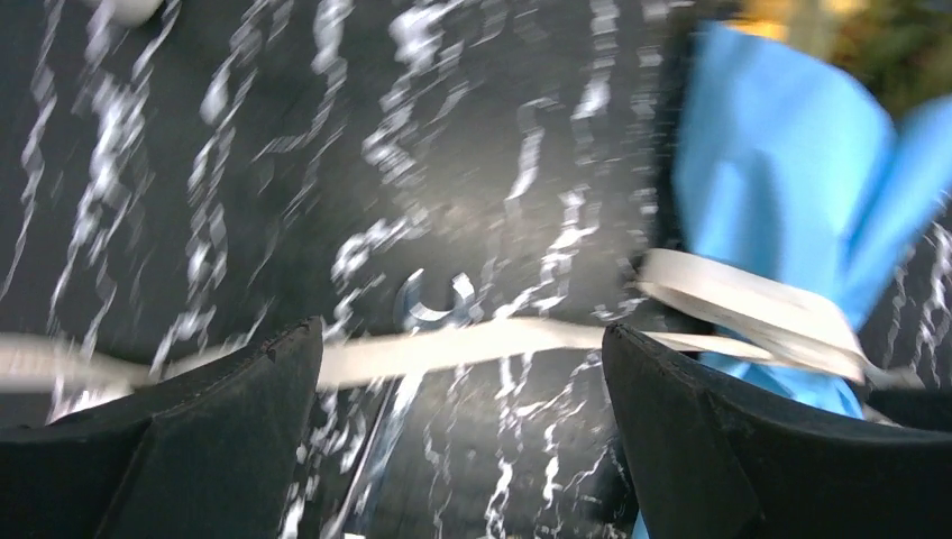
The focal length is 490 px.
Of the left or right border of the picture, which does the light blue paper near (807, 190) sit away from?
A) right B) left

B

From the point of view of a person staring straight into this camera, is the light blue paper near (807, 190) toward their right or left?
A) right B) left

B

